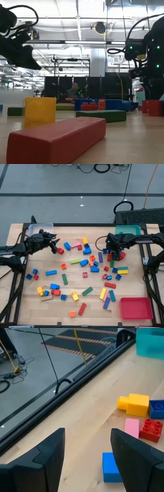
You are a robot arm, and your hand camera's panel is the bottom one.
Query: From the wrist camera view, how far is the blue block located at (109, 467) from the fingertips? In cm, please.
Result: 11.2 centimetres
